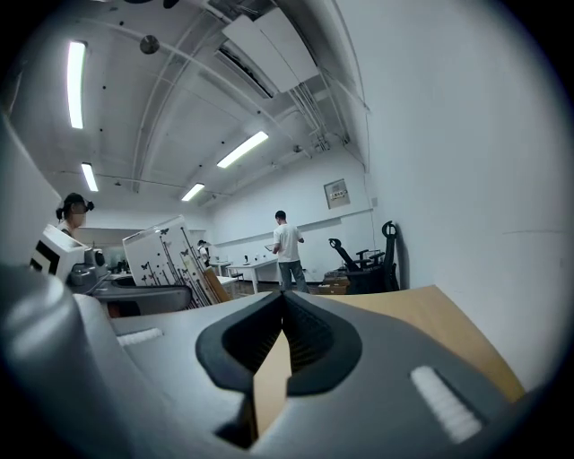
Operator: Quick one: depth of pixel (x=308, y=104)? A rough figure will do.
Robot: Looks like 1.6 m.
Operator: Checking: how far is pixel (x=386, y=164) from my camera right now? A rough figure will do.
Robot: That's 1.0 m.
Operator: Quick one: pixel (x=402, y=268) or the stand near (x=166, y=252), which is farther out from the camera?
Robot: I'd go with pixel (x=402, y=268).
Operator: How far back from the lens is pixel (x=285, y=257)? A rough figure will do.
Robot: Maybe 2.2 m.
Operator: What depth would a depth sensor at the camera report for pixel (x=288, y=109)? A rough figure will do.
Robot: Somewhere near 1.8 m.
Operator: distance from camera to pixel (x=250, y=145)? A rough figure will do.
Robot: It's 2.0 m away.
